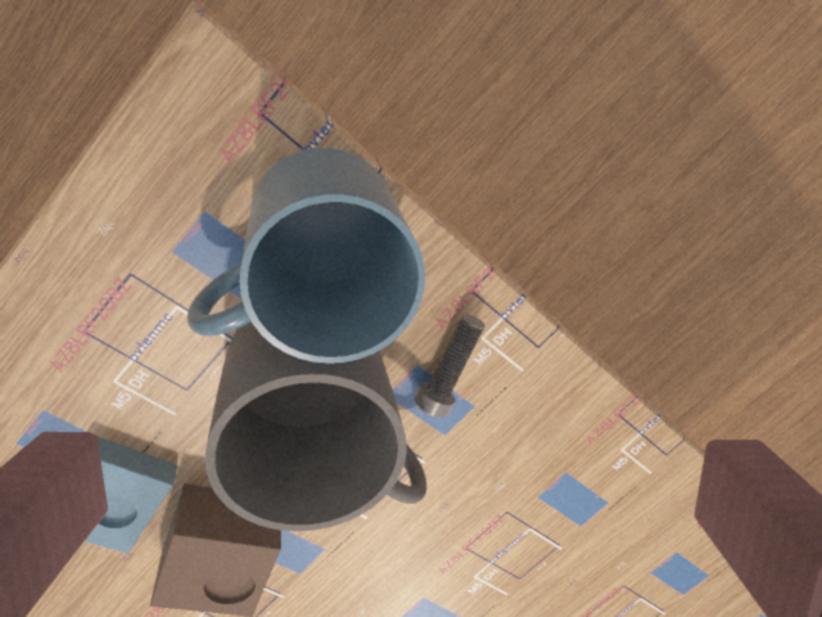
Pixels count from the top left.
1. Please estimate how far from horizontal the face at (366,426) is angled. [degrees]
88°
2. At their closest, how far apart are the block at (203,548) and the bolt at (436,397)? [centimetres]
12.1 cm
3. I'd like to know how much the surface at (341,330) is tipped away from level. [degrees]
90°
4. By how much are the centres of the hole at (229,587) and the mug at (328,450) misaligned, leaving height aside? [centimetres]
14.6 cm
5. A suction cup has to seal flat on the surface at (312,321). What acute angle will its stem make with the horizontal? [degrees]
0°
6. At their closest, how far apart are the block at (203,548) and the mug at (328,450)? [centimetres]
5.9 cm
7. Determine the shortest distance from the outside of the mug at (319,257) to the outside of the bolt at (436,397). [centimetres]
6.1 cm
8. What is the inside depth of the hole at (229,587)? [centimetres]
0.4 cm
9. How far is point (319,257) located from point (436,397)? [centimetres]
11.5 cm
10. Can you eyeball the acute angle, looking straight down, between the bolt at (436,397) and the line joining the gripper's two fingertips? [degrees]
68°
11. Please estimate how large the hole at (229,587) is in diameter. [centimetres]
3.2 cm
